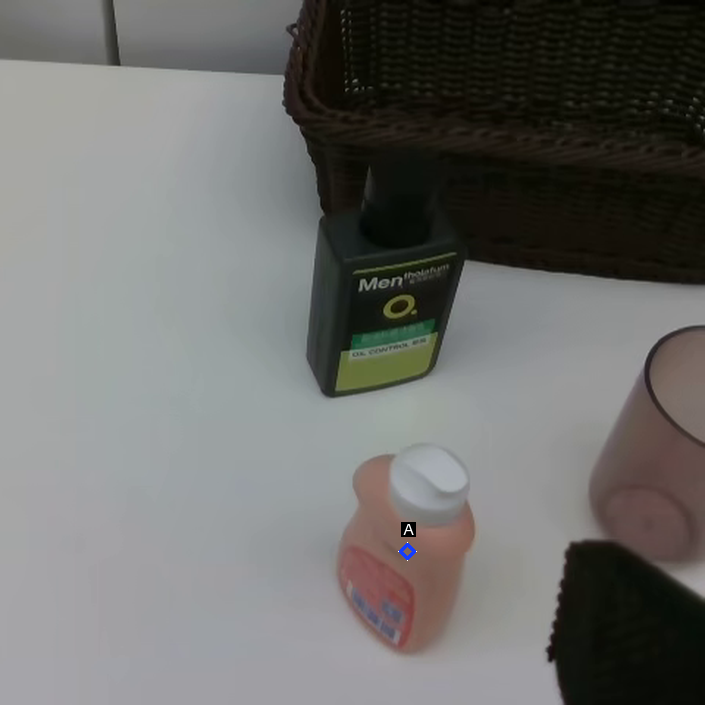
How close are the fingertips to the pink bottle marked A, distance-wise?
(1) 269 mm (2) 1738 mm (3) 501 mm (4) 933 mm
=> 1
